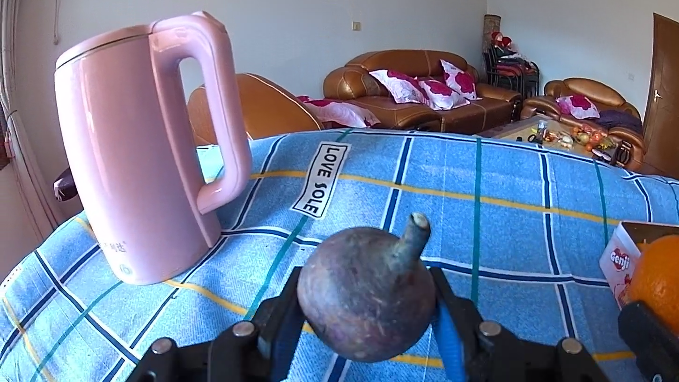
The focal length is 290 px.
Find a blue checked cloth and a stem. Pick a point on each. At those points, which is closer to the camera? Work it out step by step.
Blue checked cloth: pixel (468, 209), depth ≈ 25.8 cm
Stem: pixel (410, 242), depth ≈ 8.0 cm
Depths: 8.0 < 25.8
Closer to the camera: stem
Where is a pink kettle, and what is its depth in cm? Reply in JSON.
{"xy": [141, 162], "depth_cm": 16.9}
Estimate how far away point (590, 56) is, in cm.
256.9
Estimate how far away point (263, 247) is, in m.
0.230
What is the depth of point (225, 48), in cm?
17.1
